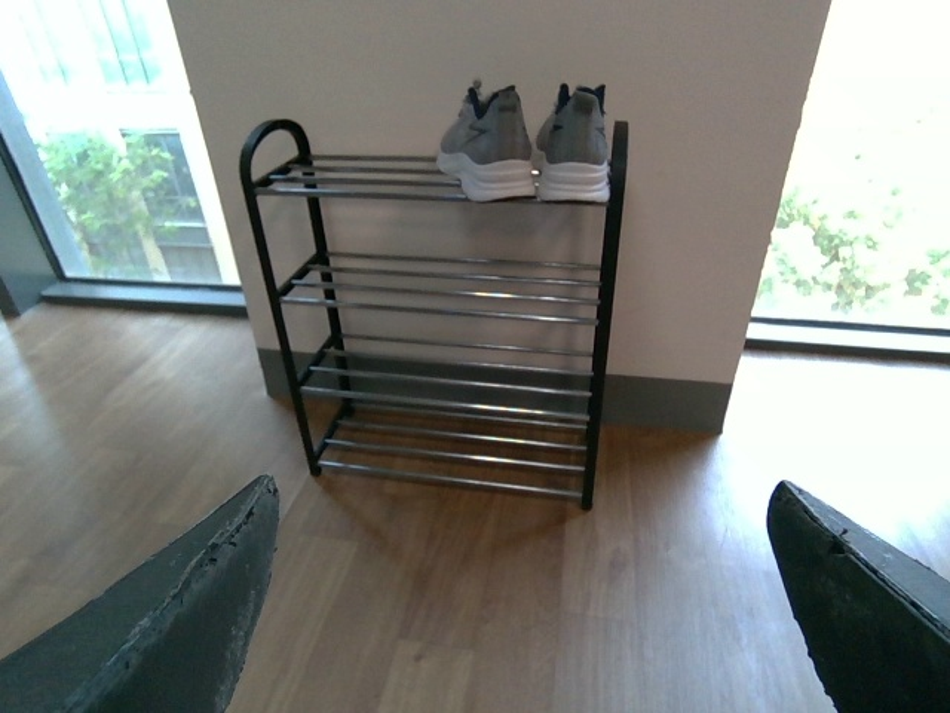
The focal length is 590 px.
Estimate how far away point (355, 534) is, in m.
0.942
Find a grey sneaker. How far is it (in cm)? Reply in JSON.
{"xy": [486, 147], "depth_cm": 69.4}
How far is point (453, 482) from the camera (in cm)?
102.5
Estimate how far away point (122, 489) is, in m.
1.028
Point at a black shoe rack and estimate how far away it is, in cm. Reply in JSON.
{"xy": [460, 422], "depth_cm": 116.0}
